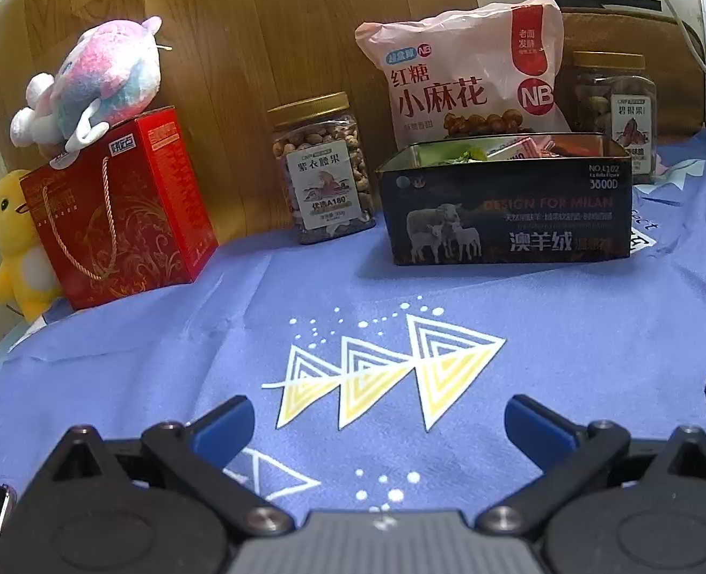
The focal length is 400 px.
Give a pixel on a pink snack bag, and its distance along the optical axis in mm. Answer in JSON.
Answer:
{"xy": [461, 77], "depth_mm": 369}

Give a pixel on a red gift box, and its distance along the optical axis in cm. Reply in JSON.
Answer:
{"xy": [123, 211], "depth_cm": 38.1}

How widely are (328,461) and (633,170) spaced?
45.7 centimetres

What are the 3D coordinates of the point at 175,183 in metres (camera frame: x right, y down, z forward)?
(-0.202, -0.118, 0.412)

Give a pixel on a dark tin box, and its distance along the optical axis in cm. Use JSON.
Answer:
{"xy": [509, 216], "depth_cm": 28.3}

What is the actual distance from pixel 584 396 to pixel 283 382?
0.17m

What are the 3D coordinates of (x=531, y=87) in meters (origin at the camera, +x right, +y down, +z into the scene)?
(0.187, -0.218, 0.361)

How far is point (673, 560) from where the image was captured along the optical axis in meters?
0.03

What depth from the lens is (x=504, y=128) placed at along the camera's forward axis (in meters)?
0.38

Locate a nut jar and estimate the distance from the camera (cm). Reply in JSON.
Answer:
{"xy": [324, 168], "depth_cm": 40.0}

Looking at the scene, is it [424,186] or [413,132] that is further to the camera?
[413,132]

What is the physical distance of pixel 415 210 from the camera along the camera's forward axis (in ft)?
1.02

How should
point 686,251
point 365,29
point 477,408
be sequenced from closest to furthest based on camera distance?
point 477,408 < point 686,251 < point 365,29

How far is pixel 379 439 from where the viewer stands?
0.622 ft

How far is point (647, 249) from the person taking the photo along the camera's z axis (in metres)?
0.26

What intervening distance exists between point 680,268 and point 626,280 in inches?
2.05

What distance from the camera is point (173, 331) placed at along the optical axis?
0.32 meters

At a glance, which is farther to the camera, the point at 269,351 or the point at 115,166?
the point at 115,166

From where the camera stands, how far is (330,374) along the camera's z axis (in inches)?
9.42

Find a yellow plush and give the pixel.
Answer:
[15,249]

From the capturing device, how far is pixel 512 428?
121mm

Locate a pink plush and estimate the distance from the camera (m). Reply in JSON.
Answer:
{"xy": [101, 77], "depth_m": 0.298}

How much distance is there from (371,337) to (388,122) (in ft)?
1.01
